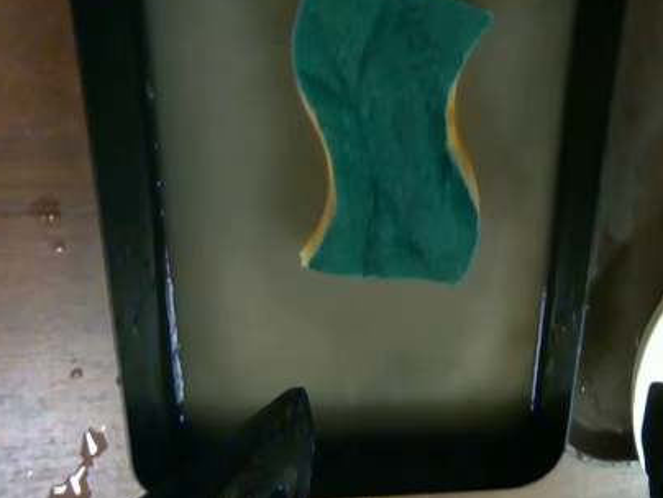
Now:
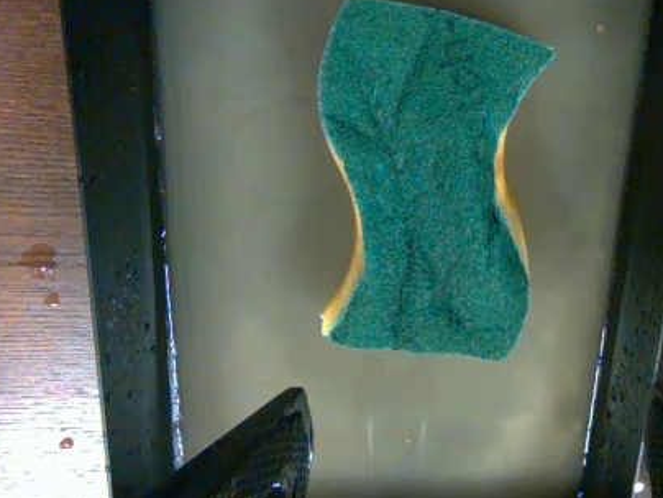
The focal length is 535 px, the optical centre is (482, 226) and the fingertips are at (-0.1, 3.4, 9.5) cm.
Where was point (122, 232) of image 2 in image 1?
[125, 182]
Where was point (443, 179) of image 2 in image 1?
[401, 129]
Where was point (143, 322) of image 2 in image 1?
[144, 262]
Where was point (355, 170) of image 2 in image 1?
[325, 121]
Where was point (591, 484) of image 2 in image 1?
[541, 398]
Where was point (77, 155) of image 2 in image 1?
[85, 114]
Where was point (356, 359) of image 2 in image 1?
[333, 290]
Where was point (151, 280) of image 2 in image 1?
[150, 224]
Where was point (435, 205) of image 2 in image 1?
[395, 152]
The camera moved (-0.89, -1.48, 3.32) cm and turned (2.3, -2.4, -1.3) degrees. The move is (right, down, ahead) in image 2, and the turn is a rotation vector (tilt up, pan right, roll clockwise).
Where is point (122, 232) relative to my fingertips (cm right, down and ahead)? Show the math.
Same point in image 1: (125, 182)
Lens distortion: small
Without the rotation = (125, 182) rotated by (-2.3, 2.4, 1.3) degrees = (158, 197)
Disparity in x = 158 - 122 = 36 px
Pixels from centre = 158 - 482 = -324 px
Depth = (focal length * move right - pixels from centre * move ahead) / disparity = (535 * (-0.89) - (-324) * 3.32) / 36 = (-476.15 - (-1075.68)) / 36 = 599.53 / 36 = 16.7 cm
Right of the camera: about -11.4 cm
Down from the camera: about 0.2 cm
From the fingertips = (right, down, depth) - fingertips = (-11.4, 0.2, 16.7) - (-0.1, 3.4, 9.5) = (-11.3, -3.2, 7.2) cm
If I closed now, would that point be between the fingertips? no
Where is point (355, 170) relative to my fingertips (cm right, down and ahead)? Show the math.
Same point in image 1: (325, 121)
Lens distortion: small
Without the rotation = (325, 121) rotated by (-2.3, 2.4, 1.3) degrees = (352, 141)
Disparity in y = 141 - 170 = -29 px
Pixels from centre = 141 - 226 = -85 px
Depth = (focal length * move down - pixels from centre * move ahead) / disparity = (535 * (-1.48) - (-85) * 3.32) / (-29) = (-791.8 - (-282.2)) / (-29) = -509.6 / (-29) = 17.6 cm
Right of the camera = (x - centre x) * depth / focal length = (355 - 482) * 17.6 / 535 = -4.2 cm
Down from the camera = (y - centre y) * depth / focal length = (170 - 226) * 17.6 / 535 = -1.8 cm
From the fingertips = (right, down, depth) - fingertips = (-4.2, -1.8, 17.6) - (-0.1, 3.4, 9.5) = (-4.1, -5.2, 8.1) cm
If I closed now, would that point be between the fingertips? no
